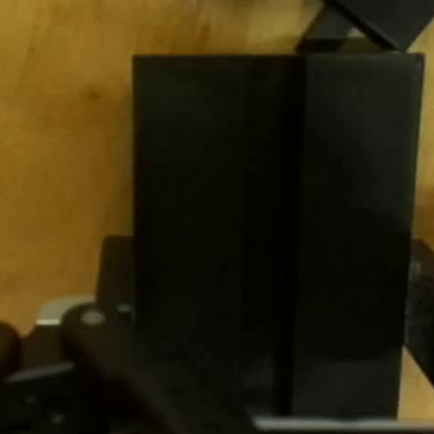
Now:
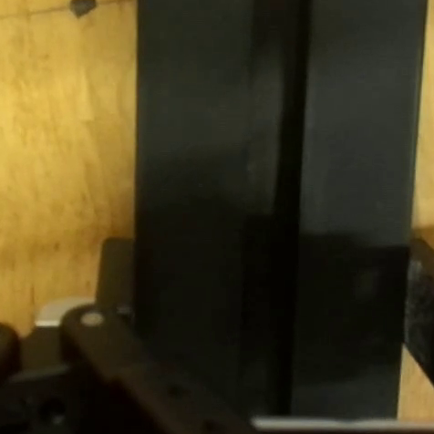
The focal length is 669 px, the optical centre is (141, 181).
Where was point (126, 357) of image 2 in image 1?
on the gripper
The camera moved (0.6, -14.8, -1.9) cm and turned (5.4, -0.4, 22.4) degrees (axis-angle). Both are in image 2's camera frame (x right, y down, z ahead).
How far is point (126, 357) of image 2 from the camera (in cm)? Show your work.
Match in image 1: it moves with the camera, so can't triangulate
Depth ≈ 10.5 cm
